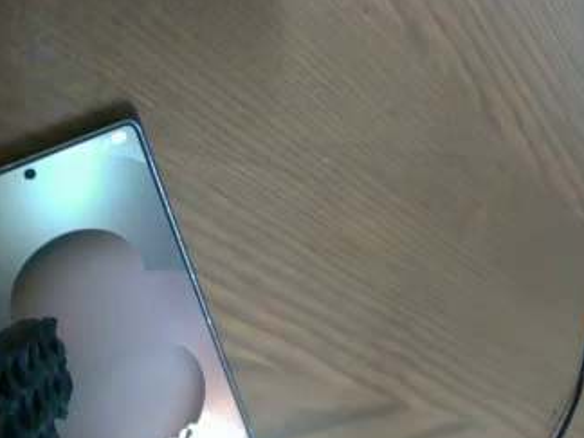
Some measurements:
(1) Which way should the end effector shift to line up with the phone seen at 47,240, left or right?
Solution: left
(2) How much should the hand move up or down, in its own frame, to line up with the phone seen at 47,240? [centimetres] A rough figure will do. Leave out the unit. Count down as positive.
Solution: 4
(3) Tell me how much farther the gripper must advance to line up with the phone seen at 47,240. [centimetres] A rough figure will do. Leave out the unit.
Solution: 9
